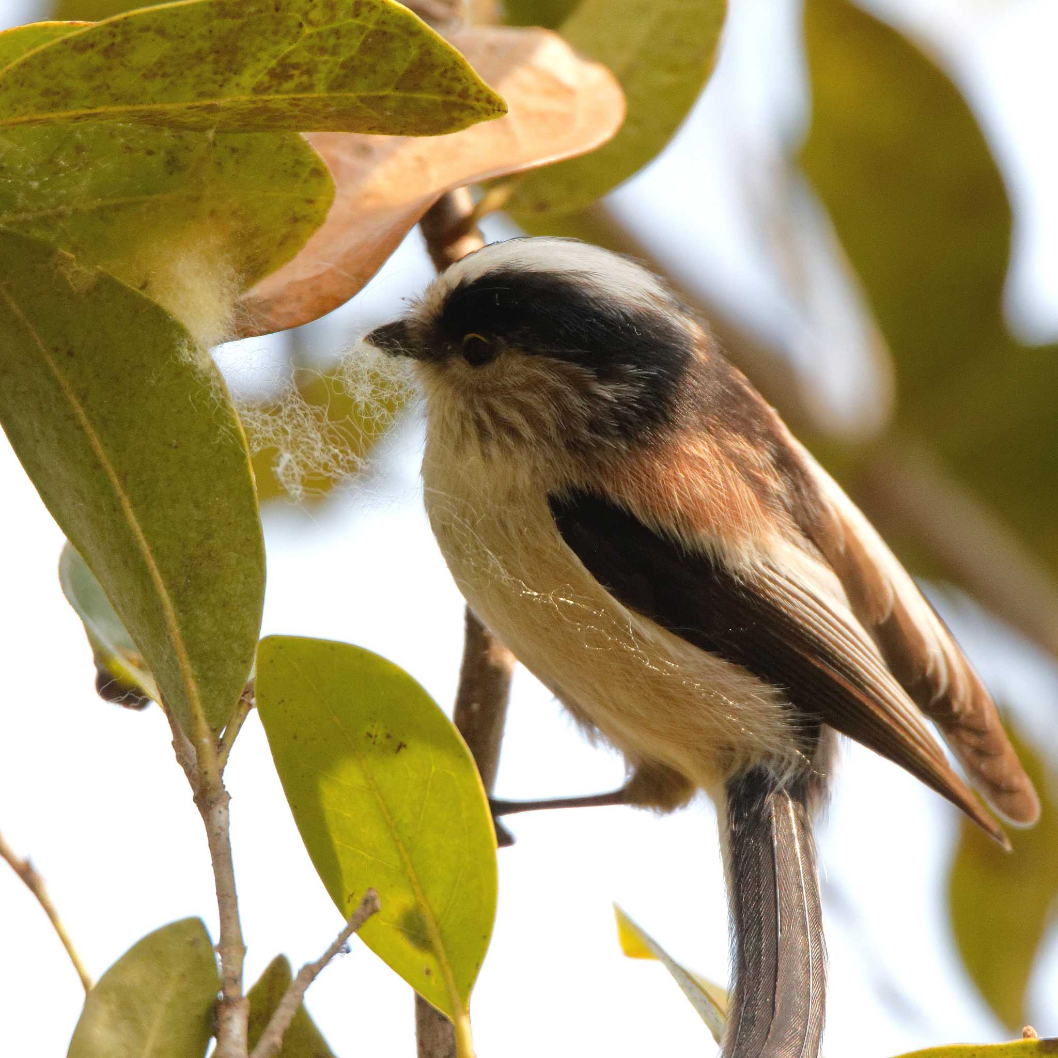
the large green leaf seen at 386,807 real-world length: 38 mm.
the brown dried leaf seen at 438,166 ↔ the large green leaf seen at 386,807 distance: 64 mm.
